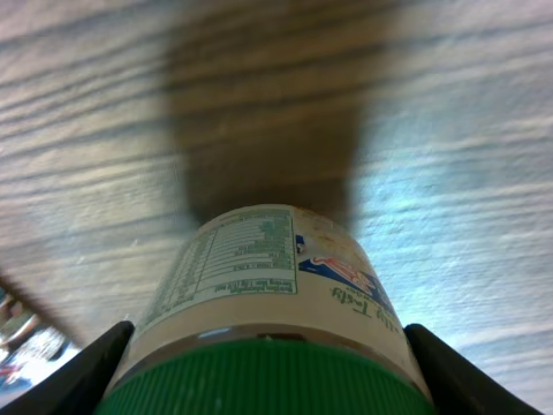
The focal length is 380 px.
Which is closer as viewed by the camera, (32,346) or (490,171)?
(490,171)

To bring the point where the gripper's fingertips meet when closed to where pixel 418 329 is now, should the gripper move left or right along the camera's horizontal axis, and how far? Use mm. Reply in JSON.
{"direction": "right", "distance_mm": 33}

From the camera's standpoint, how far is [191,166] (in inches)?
4.81

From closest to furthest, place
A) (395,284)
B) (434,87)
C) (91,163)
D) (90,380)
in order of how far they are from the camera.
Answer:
(90,380)
(434,87)
(91,163)
(395,284)

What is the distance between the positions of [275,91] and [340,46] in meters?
0.021

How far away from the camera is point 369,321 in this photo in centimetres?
7.4

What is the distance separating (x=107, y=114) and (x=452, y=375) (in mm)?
113

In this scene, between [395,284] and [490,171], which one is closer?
[490,171]

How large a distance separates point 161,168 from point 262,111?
0.130 ft

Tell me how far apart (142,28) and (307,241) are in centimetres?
7.1

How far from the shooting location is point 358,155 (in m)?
0.115

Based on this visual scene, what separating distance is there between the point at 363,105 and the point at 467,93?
28 millimetres

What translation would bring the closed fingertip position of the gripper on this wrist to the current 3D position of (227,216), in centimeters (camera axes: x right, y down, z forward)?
(-1.6, -3.2, 1.9)

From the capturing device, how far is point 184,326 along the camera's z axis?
6.9cm

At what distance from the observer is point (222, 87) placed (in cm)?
10.6

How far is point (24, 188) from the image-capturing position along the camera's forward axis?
133 mm

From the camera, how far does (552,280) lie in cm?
13.8

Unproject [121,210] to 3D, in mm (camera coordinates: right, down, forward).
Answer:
(-56, 1, 135)

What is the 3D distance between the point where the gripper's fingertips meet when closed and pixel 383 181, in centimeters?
5.9

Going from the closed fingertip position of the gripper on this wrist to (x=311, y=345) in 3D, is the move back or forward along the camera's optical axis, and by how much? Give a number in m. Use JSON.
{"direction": "back", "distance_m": 0.032}

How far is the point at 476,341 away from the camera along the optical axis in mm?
162

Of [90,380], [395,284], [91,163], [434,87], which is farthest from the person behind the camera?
[395,284]

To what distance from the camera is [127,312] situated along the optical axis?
169 mm

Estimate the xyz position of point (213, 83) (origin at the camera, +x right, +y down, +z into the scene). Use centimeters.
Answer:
(-1.8, -3.5, 10.6)

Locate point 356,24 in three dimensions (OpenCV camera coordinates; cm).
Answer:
(2.0, -4.6, 9.4)

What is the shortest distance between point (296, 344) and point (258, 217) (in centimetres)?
4.9

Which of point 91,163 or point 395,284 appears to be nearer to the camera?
point 91,163
